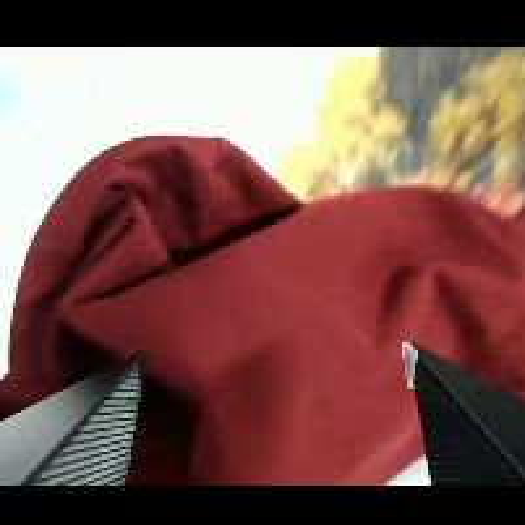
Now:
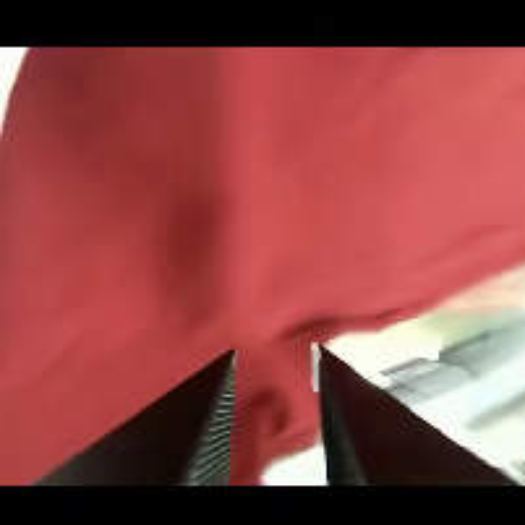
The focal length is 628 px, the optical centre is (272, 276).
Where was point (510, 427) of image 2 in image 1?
out of view
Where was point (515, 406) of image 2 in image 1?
out of view
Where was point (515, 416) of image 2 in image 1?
out of view
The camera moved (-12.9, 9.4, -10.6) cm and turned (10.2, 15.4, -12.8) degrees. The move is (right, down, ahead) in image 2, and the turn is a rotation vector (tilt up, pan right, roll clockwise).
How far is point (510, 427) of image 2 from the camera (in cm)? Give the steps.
In image 1: out of view, so can't triangulate
Depth by eye ≈ 64.7 cm
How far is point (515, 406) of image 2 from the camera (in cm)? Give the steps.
In image 1: out of view, so can't triangulate
Depth by eye ≈ 64.2 cm
